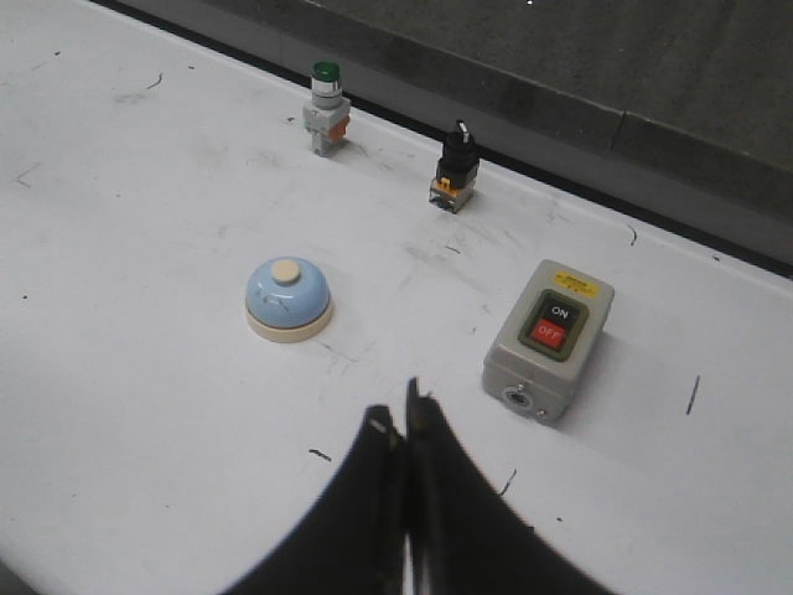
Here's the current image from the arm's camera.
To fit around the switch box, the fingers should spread 2 inches.
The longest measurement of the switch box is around 4 inches.
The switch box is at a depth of 15 inches.
